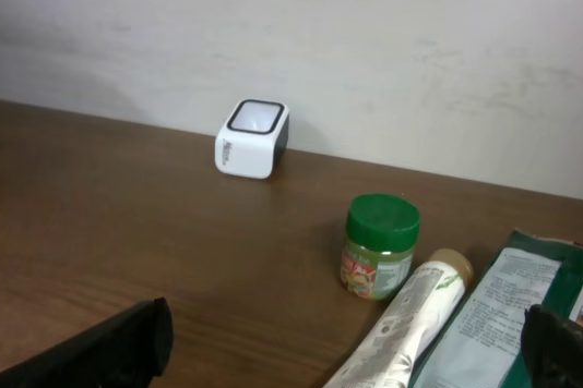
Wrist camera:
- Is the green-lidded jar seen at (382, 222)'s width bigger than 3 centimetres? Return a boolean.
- True
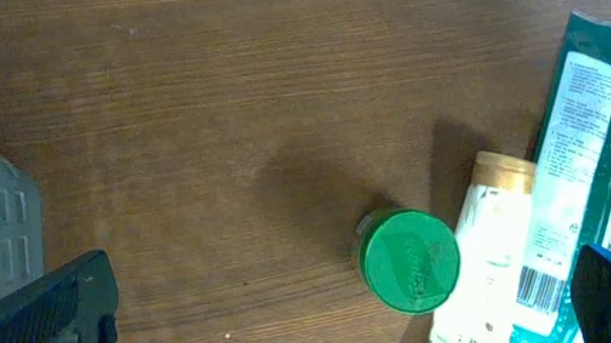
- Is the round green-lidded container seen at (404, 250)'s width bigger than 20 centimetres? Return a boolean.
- False
